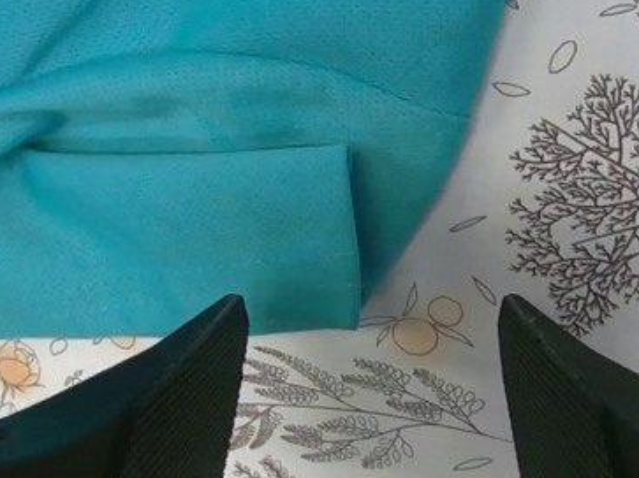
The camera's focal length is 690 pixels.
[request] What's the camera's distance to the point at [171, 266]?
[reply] 17.6 cm
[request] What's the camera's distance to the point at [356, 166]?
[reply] 15.2 cm
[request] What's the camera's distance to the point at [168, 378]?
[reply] 9.9 cm
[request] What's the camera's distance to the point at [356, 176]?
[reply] 15.3 cm
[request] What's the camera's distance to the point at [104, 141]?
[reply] 17.5 cm
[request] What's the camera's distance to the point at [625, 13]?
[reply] 12.8 cm
